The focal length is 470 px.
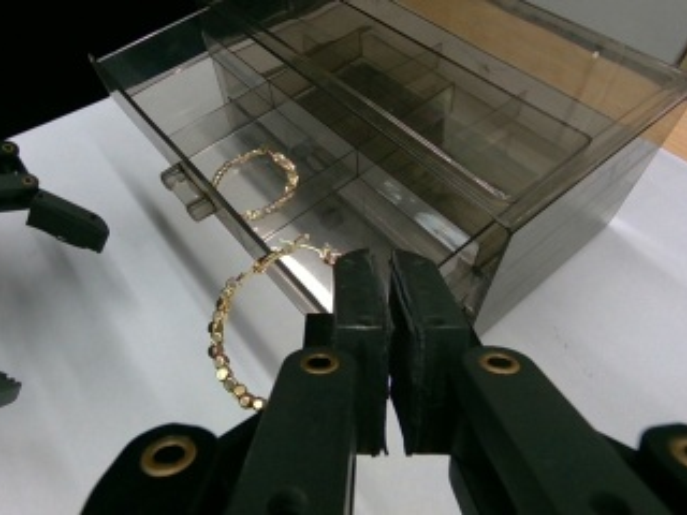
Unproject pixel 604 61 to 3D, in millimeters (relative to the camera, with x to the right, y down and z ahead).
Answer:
(138, -104, 246)

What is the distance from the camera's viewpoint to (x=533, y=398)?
62 mm

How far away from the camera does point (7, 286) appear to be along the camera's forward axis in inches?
11.17

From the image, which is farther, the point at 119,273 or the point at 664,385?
the point at 119,273

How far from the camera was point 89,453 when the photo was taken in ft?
0.736

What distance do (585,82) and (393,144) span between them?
138mm

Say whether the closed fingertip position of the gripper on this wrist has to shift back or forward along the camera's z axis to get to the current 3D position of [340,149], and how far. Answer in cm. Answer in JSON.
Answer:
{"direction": "forward", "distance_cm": 11.8}

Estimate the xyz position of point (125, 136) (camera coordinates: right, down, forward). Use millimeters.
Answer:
(-171, -95, 363)

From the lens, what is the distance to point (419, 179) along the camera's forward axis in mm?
195

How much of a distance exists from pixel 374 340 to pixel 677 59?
1555mm

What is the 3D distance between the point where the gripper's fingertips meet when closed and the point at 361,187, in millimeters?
126

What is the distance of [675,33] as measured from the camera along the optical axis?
47.53 inches

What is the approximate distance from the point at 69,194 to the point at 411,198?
25.6 cm

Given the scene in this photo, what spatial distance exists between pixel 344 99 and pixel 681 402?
0.219m

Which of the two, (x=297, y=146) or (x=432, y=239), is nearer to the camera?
(x=432, y=239)

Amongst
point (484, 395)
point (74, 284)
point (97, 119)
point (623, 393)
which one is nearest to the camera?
point (484, 395)

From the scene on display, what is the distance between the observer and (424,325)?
7.5cm

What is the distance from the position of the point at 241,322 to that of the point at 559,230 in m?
0.170

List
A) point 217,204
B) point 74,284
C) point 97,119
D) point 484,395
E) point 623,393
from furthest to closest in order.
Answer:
point 97,119
point 74,284
point 623,393
point 217,204
point 484,395

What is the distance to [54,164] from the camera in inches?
13.66

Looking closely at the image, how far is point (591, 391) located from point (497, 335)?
5.2 cm

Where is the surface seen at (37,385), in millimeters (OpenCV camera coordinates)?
(-163, 68, 246)

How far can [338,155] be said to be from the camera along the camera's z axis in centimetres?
23.5

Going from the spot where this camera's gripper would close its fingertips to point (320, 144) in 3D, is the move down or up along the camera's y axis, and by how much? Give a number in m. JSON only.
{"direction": "up", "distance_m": 0.065}

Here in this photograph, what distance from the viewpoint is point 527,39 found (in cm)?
28.0

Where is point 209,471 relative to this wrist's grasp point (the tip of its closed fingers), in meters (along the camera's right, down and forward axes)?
(-0.023, 0.018, -0.059)

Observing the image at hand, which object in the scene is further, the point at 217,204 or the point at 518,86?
the point at 518,86
